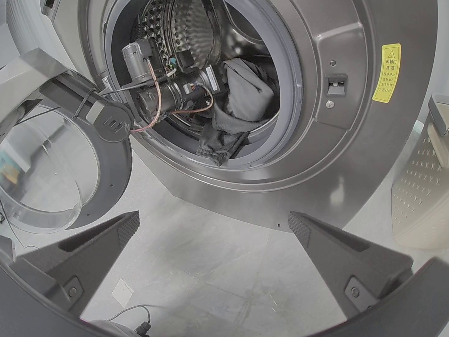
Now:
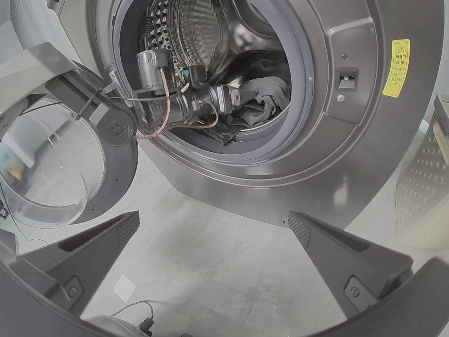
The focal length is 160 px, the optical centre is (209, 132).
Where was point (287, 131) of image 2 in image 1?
[278, 136]
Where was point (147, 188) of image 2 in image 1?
[142, 192]
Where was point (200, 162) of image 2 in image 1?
[195, 167]
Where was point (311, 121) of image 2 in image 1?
[301, 126]
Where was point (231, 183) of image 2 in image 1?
[225, 188]
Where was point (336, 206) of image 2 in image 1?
[332, 207]
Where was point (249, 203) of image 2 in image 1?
[244, 207]
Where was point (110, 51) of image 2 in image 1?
[103, 57]
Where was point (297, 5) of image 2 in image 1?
[284, 11]
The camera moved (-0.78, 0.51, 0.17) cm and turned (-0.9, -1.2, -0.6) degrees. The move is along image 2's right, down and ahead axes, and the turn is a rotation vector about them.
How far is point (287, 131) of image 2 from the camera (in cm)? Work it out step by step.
Match in image 1: (278, 136)
Lens distortion: too large to triangulate
Depth ≈ 19.0 cm
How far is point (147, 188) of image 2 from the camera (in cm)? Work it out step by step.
Match in image 1: (142, 192)
Lens distortion: too large to triangulate
Depth ≈ 74.6 cm
